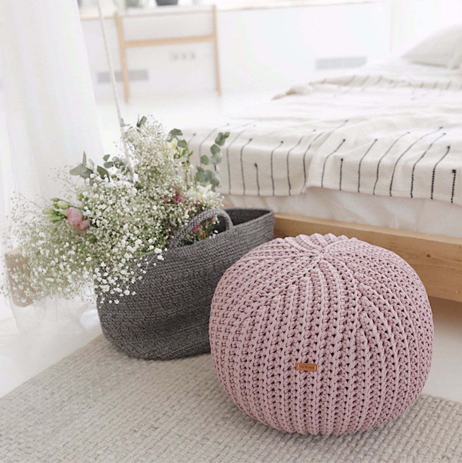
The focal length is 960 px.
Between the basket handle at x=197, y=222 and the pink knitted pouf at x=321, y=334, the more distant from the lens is the basket handle.
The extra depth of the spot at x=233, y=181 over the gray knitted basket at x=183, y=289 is 1.3 ft.
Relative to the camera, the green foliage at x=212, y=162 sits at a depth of 8.9 ft.
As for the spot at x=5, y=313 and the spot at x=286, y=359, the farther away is the spot at x=5, y=313.
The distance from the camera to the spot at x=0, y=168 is 8.7 ft.
